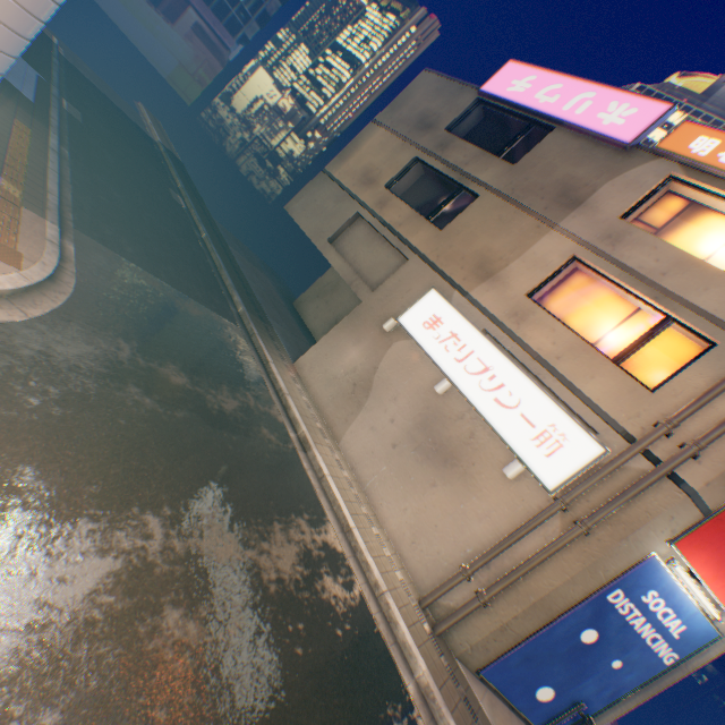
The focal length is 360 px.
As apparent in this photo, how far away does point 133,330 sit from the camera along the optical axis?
6941mm

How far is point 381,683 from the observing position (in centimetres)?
568

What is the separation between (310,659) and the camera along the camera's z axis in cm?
493

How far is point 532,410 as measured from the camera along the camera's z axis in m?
8.47

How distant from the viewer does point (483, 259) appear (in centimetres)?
1084

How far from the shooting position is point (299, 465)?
852 cm

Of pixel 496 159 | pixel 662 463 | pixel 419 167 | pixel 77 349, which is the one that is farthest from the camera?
pixel 419 167

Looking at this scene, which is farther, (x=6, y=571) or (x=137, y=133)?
(x=137, y=133)

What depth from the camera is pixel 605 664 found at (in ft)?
25.1

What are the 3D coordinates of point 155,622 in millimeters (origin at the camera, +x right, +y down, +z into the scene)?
(-2120, 2666, 3717)

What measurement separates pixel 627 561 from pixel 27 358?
420 inches

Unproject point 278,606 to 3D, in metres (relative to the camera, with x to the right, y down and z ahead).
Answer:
(-1.19, 3.44, 5.11)

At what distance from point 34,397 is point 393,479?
763cm

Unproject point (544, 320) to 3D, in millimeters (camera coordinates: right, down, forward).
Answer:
(4690, -1096, 9352)

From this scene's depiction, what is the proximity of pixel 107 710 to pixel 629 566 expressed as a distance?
338 inches

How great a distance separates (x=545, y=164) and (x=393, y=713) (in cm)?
1361

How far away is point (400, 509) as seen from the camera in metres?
9.29

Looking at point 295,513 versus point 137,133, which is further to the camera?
point 137,133

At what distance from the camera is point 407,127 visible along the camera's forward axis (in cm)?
1477

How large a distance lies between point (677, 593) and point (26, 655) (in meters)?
10.3

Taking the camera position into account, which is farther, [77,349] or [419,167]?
[419,167]

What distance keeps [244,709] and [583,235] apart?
11646 millimetres

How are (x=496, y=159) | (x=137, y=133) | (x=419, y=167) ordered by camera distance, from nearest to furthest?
(x=496, y=159)
(x=419, y=167)
(x=137, y=133)
